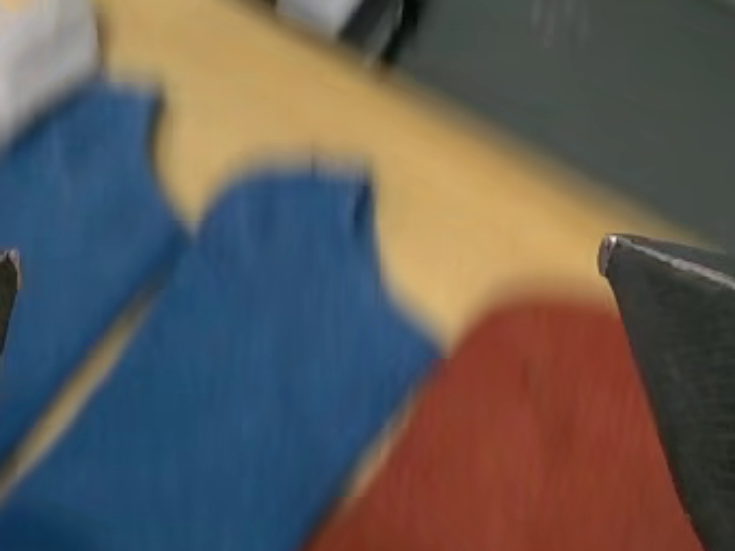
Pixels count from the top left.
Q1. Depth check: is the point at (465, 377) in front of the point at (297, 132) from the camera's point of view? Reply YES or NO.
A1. YES

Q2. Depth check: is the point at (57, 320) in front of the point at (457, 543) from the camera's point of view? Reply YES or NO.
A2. NO

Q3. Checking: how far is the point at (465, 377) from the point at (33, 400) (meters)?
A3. ~0.143 m

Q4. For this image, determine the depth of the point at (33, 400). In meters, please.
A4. ~0.278 m

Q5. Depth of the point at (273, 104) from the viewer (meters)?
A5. ~0.316 m

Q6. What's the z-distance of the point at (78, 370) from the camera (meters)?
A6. ~0.282 m

